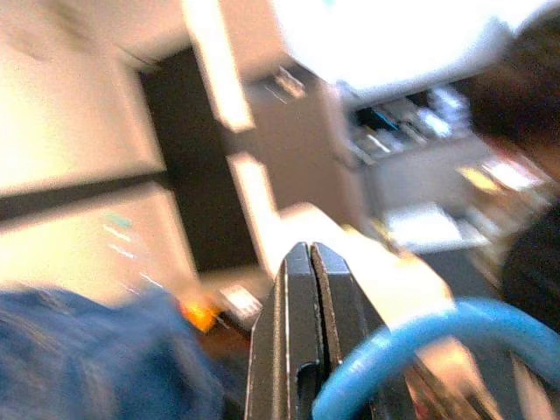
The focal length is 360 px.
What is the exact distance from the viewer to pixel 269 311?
7.7 centimetres

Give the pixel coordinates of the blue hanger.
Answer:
(394,351)

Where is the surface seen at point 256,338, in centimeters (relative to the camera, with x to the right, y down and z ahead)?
(-0.5, 2.7, 7.3)

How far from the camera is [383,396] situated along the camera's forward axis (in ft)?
0.199

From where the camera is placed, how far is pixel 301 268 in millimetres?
86

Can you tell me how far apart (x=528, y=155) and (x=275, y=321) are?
20.39 inches

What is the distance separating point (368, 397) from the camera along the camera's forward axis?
5.9 cm

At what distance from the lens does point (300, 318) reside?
0.072m

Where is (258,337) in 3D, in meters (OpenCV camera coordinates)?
(-0.005, 0.027, 0.073)

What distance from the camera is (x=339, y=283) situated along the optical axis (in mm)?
80

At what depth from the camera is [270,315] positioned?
75 mm

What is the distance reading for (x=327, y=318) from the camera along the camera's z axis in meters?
0.072
